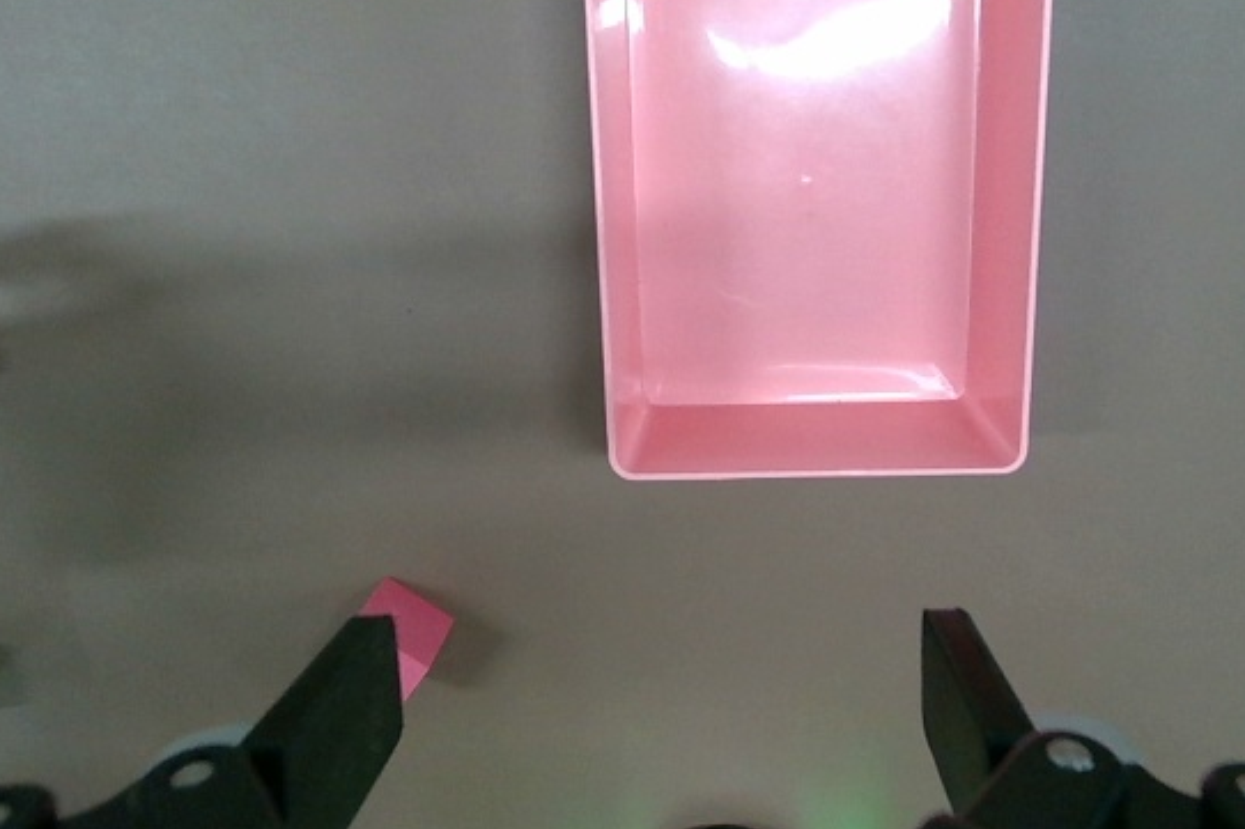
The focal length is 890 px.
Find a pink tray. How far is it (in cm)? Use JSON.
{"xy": [818, 56], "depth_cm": 55.5}
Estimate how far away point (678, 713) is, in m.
0.666
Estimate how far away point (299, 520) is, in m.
0.635
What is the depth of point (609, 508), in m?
0.628
